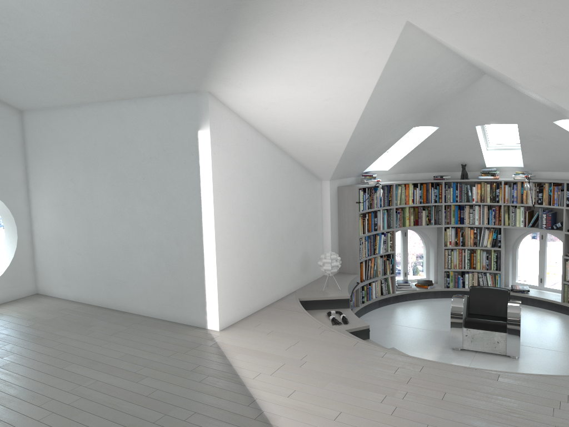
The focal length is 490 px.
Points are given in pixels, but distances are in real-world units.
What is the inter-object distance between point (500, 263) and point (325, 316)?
366cm

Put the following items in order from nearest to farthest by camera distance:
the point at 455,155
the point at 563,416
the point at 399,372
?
the point at 563,416, the point at 399,372, the point at 455,155

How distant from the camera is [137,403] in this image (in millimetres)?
3944

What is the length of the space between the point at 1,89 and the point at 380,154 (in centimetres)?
528

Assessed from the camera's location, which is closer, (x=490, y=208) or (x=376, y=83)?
(x=376, y=83)

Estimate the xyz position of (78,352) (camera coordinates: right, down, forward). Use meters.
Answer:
(-2.09, 1.56, 5.00)

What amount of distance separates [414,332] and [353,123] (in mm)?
3423

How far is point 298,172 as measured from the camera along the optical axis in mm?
6889

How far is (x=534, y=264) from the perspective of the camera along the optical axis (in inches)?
1117

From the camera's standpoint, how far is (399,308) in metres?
8.11

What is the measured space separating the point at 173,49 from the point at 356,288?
4.65m

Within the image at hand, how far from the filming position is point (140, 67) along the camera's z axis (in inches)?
194

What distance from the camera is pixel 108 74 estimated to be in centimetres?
523

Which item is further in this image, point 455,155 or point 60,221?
point 455,155

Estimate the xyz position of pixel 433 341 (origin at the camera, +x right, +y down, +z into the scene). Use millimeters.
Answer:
(2032, 1945, 6707)

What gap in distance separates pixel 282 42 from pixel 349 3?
78 cm

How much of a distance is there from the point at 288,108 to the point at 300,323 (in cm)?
242

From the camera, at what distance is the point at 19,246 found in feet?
22.7

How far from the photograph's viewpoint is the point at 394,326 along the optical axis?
733 centimetres

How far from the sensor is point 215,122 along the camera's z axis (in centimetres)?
529

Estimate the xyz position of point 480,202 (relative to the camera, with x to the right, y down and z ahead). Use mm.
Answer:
(3319, 57, 8323)

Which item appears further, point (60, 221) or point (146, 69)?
point (60, 221)

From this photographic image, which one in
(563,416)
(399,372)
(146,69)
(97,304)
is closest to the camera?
(563,416)
